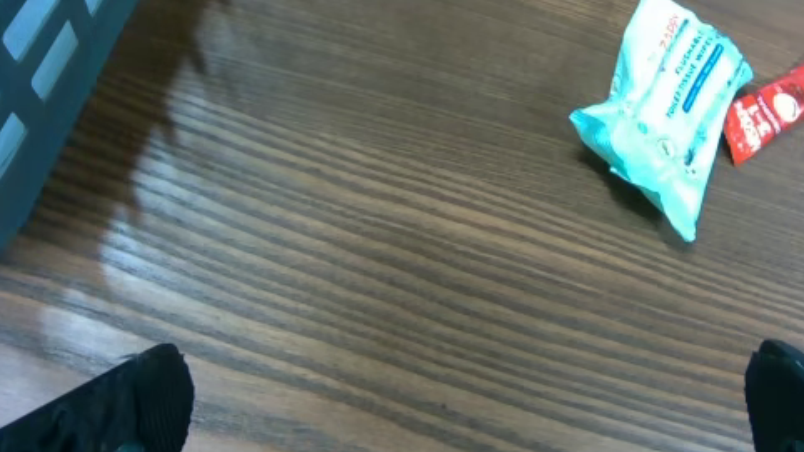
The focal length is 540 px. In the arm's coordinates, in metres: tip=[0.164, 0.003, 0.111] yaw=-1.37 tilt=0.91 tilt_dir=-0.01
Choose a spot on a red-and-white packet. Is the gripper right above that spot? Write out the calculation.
Red-and-white packet: pixel (768, 110)
Spot straight below the gripper: (383, 399)
Error right in the image ~ 0.207 m
Error up in the image ~ 0.156 m
Image right, in the arm's axes = (cos(yaw), sin(yaw)) = (cos(-1.37), sin(-1.37)) = (0.199, -0.980)
Image up, in the arm's axes = (-sin(yaw), cos(yaw)) = (0.980, 0.199)
Move = error right * image right + error up * image up = 0.207 * (0.199, -0.980) + 0.156 * (0.980, 0.199) = (0.194, -0.172) m
Goal = tip + move = (0.164, 0.003) + (0.194, -0.172) = (0.358, -0.169) m
Length of the move = sqrt(0.194**2 + (-0.172)**2) = 0.259 m
Lined up (within 0.02 m)? 0.259 >= 0.02, so no
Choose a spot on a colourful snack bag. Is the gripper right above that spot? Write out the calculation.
Colourful snack bag: pixel (654, 129)
Spot straight below the gripper: (383, 399)
Error right in the image ~ 0.116 m
Error up in the image ~ 0.120 m
Image right, in the arm's axes = (cos(yaw), sin(yaw)) = (cos(-1.37), sin(-1.37)) = (0.199, -0.980)
Image up, in the arm's axes = (-sin(yaw), cos(yaw)) = (0.980, 0.199)
Move = error right * image right + error up * image up = 0.116 * (0.199, -0.980) + 0.120 * (0.980, 0.199) = (0.141, -0.090) m
Goal = tip + move = (0.164, 0.003) + (0.141, -0.090) = (0.305, -0.087) m
Length of the move = sqrt(0.141**2 + (-0.090)**2) = 0.167 m
Lined up (within 0.02 m)? 0.167 >= 0.02, so no
